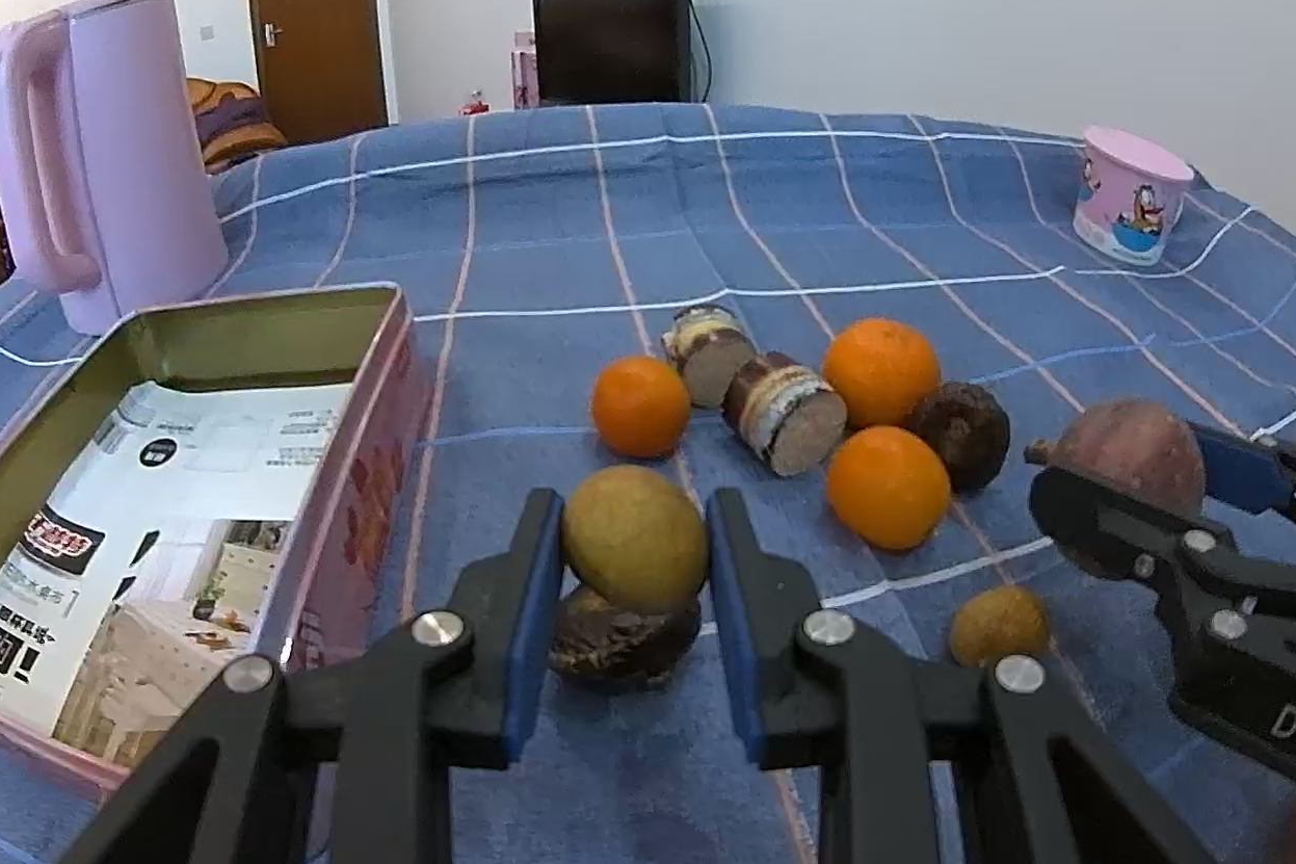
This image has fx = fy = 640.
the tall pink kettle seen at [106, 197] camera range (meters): 0.277
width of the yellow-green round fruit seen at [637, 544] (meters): 0.028
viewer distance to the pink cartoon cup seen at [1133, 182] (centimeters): 35.2
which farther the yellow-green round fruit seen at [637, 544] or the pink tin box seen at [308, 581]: pink tin box
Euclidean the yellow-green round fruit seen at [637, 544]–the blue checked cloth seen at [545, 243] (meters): 0.302
